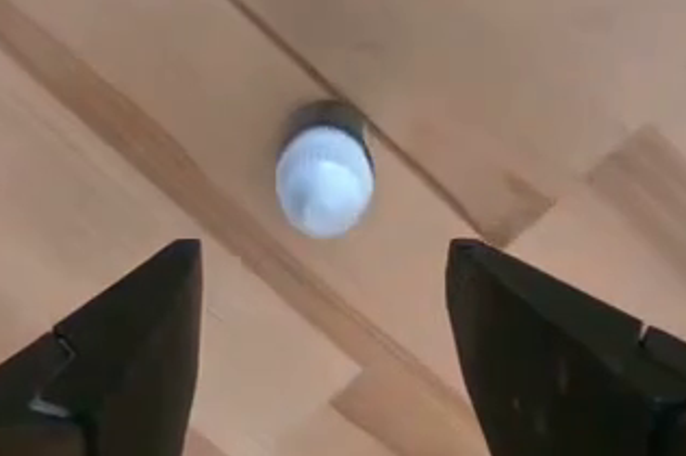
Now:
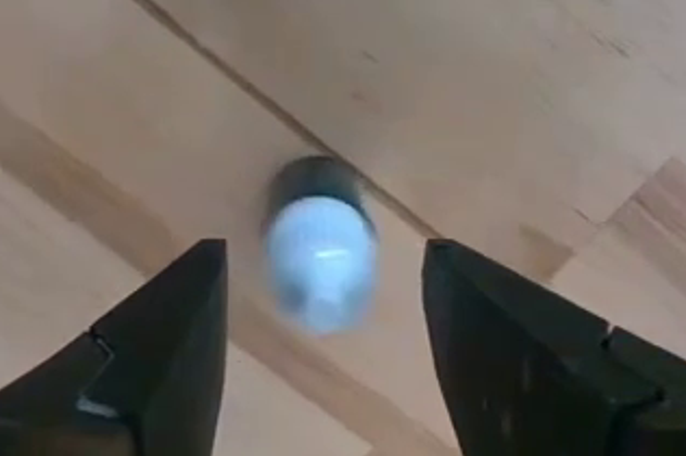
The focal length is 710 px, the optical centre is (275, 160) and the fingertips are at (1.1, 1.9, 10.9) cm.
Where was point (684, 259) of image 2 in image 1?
[656, 216]
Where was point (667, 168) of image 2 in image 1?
[642, 133]
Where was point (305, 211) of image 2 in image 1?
[313, 139]
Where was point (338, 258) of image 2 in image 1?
[338, 174]
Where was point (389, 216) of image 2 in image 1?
[389, 157]
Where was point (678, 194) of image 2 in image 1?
[652, 157]
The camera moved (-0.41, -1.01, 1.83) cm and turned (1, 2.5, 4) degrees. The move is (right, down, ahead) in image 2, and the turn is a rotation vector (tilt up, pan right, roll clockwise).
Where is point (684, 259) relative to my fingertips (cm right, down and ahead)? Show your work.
Match in image 1: (656, 216)
Lens distortion: small
Corrected for the turn = (656, 216) rotated by (-1, -2.5, -4) degrees = (621, 202)
Shift in x = 621 - 684 = -63 px
Pixels from centre = 621 - 275 = 346 px
Depth = (focal length × move right - pixels from centre × move ahead) / shift = (710 × (-0.41) - 346 × 1.83) / (-63) = (-291.1 - 633.18) / (-63) = -924.28 / (-63) = 14.7 cm
Right of the camera = (x - centre x) × depth / focal length = (684 - 275) × 14.7 / 710 = 8.5 cm
Down from the camera = (y - centre y) × depth / focal length = (259 - 160) × 14.7 / 710 = 2.0 cm
Offset = (right, down, depth) - fingertips = (8.5, 2.0, 14.7) - (1.1, 1.9, 10.9) = (7.4, 0.1, 3.8) cm
Is that point where the fingertips would close? no
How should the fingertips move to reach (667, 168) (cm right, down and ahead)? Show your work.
Match in image 1: (642, 133)
Lens distortion: small
Corrected for the turn = (642, 133) rotated by (-1, -2.5, -4) degrees = (601, 122)
Shift in x = 601 - 667 = -66 px
Pixels from centre = 601 - 275 = 326 px
Depth = (focal length × move right - pixels from centre × move ahead) / shift = (710 × (-0.41) - 326 × 1.83) / (-66) = (-291.1 - 596.58) / (-66) = -887.68 / (-66) = 13.4 cm
Right of the camera = (x - centre x) × depth / focal length = (667 - 275) × 13.4 / 710 = 7.4 cm
Down from the camera = (y - centre y) × depth / focal length = (168 - 160) × 13.4 / 710 = 0.2 cm
Offset = (right, down, depth) - fingertips = (7.4, 0.2, 13.4) - (1.1, 1.9, 10.9) = (6.3, -1.7, 2.5) cm
Is that point where the fingertips would close? no
